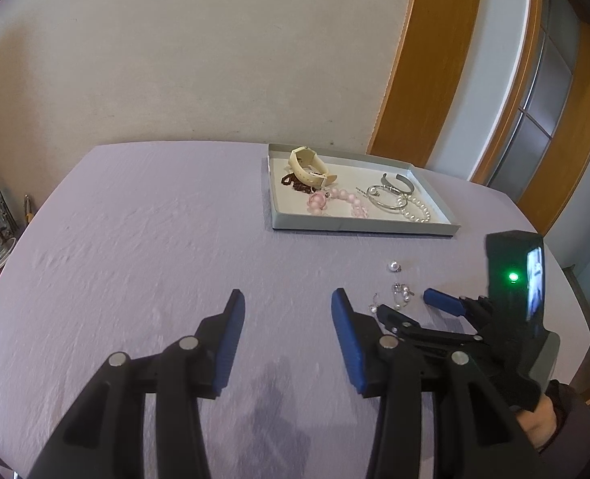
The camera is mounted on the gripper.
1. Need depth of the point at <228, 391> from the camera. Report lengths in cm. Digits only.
16.2
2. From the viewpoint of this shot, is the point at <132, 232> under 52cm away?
yes
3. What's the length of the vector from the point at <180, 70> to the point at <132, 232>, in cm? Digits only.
31.4
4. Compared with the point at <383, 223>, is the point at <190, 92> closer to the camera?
no
